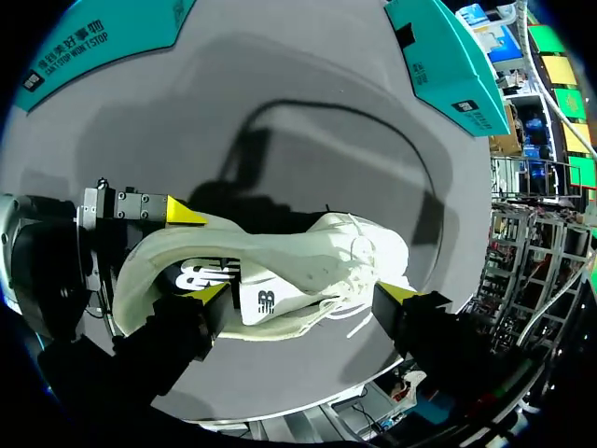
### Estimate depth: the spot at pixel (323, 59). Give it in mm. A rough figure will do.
~208 mm

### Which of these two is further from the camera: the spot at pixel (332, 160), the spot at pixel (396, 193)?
the spot at pixel (396, 193)

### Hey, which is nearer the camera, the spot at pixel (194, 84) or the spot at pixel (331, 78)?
the spot at pixel (194, 84)

